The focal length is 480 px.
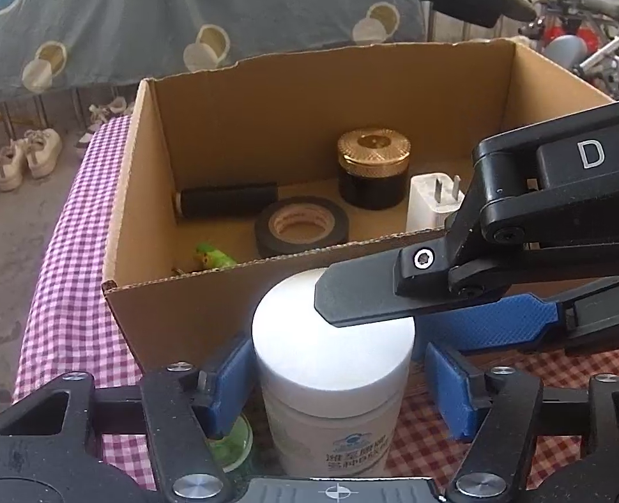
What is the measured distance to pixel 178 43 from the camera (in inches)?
53.16

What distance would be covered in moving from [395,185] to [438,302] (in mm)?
243

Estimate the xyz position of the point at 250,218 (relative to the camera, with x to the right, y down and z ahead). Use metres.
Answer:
(-0.043, -0.023, 0.345)

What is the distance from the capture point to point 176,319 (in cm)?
16.3

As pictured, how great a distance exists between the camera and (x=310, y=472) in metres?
0.150

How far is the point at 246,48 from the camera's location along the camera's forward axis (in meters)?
1.420

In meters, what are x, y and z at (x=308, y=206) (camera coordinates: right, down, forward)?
(-0.001, -0.031, 0.333)

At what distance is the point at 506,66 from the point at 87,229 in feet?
1.183

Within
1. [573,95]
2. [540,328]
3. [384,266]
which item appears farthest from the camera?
[573,95]

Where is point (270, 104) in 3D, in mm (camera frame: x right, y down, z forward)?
(-29, -104, 331)

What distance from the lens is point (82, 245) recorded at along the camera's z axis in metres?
0.333

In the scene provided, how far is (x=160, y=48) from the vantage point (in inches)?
53.09

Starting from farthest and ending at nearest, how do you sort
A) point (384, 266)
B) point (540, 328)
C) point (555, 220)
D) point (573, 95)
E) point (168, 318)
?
point (573, 95)
point (168, 318)
point (540, 328)
point (384, 266)
point (555, 220)

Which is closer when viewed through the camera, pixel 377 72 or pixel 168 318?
pixel 168 318

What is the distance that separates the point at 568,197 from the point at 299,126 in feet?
0.973

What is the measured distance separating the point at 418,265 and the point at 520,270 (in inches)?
0.92

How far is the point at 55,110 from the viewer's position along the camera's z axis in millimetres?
1414

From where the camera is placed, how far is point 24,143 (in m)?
1.298

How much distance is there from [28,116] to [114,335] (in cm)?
149.5

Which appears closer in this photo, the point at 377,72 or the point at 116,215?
the point at 116,215

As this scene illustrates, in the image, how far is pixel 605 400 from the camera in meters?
0.078

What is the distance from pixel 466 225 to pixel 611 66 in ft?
3.736

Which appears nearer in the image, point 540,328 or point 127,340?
point 540,328
